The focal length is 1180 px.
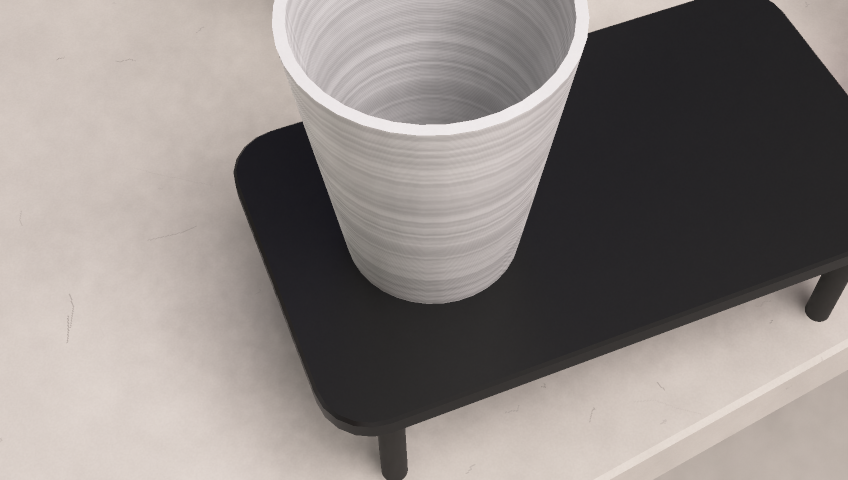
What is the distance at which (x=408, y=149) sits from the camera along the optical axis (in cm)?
26.1

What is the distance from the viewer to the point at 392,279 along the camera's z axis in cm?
32.8

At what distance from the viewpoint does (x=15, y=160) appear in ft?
1.458

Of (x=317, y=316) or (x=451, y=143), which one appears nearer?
(x=451, y=143)

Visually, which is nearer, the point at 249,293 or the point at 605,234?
the point at 605,234

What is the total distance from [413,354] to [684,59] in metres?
0.141

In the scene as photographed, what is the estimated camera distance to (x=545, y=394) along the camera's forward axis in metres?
0.388

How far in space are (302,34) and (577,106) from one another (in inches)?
4.63

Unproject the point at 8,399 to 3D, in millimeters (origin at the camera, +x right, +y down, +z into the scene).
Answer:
(-138, 53, 389)

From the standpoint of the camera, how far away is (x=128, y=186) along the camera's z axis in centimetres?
43.7

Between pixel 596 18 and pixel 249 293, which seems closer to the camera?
pixel 249 293

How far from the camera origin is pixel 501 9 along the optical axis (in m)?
0.310

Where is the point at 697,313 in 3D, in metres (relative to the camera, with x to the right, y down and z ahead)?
(0.078, 0.021, 0.338)

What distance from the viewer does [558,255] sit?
1.136 feet

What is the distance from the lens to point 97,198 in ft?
1.424

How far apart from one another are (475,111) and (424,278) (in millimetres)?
54

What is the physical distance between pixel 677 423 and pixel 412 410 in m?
0.106
